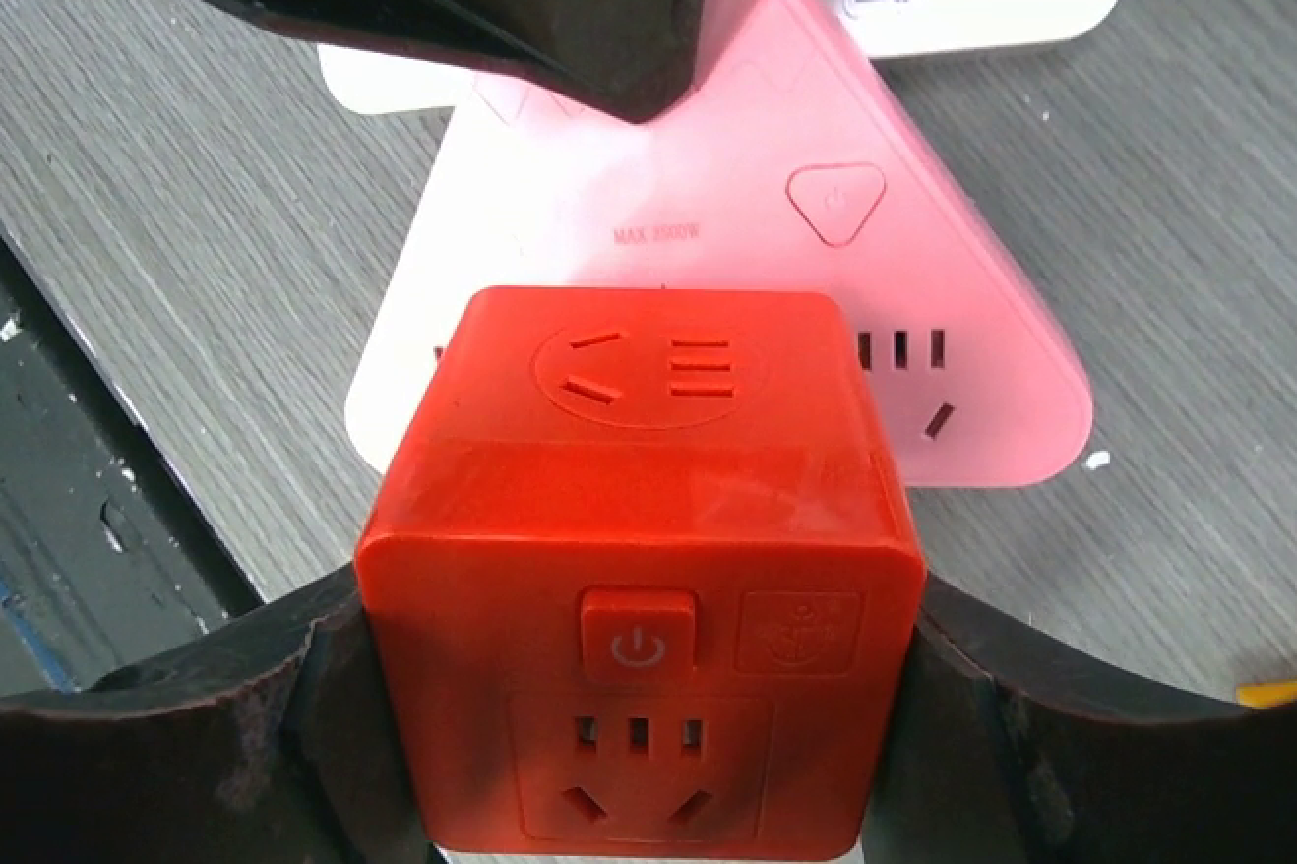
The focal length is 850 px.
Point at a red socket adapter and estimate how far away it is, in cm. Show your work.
Pixel: (640, 554)
Endpoints: (356, 568), (923, 579)
Apparent size = √((923 - 356)² + (579 - 568)²) = 567 px
Actual size ≈ 5.9 cm
Depth = focal length · actual size / apparent size = 850 · 5.9 / 567 = 8.8 cm
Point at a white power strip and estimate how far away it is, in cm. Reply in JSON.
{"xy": [920, 6], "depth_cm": 15.4}
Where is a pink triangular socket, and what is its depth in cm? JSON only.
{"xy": [780, 189], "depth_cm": 14.4}
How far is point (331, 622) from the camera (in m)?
0.091
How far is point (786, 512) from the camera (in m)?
0.090
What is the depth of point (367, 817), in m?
0.097
